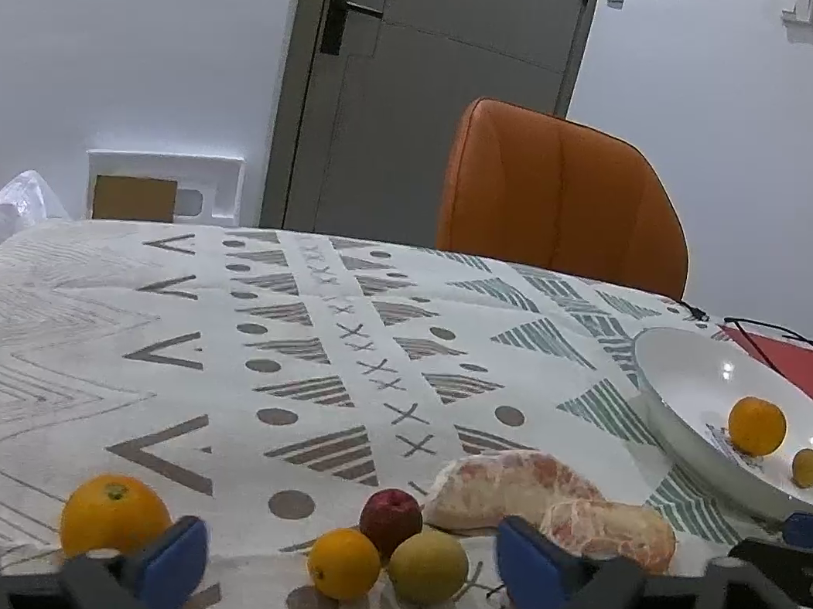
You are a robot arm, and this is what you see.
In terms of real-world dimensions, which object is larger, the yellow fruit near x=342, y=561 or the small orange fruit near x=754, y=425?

The small orange fruit.

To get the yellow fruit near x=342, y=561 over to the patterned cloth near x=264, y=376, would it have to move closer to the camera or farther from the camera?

Farther.

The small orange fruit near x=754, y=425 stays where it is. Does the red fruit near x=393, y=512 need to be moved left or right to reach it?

Right.

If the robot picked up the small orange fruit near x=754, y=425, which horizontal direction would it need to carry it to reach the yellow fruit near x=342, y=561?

Left.

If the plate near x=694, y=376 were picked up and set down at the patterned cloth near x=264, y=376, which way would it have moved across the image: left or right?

Left.

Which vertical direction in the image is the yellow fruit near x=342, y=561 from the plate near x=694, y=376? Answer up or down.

Down.

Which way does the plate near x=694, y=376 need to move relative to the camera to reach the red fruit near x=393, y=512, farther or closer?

Closer.

